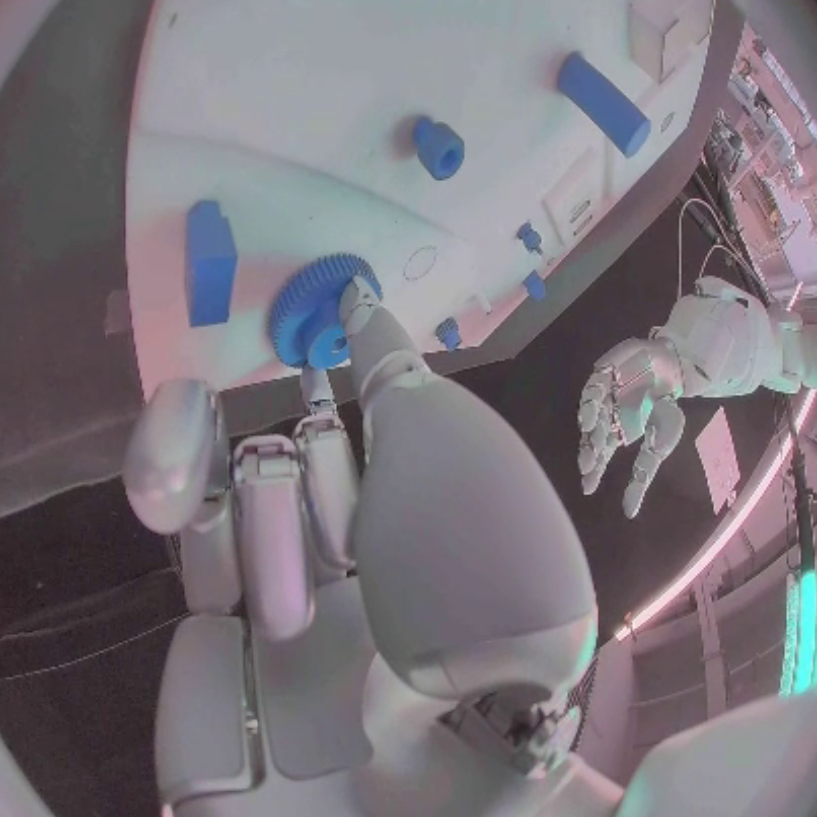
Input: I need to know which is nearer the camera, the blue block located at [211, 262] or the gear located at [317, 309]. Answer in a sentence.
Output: Of the blue block located at [211, 262] and the gear located at [317, 309], the camera is closer to the blue block.
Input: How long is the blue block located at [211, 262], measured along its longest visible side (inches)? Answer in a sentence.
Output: Measured end to end, the blue block located at [211, 262] is approximately 1.2 inches.
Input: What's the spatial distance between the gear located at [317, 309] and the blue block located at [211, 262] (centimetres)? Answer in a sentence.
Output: Measured in 3D, the distance from the gear located at [317, 309] to the blue block located at [211, 262] is 6.4 centimetres.
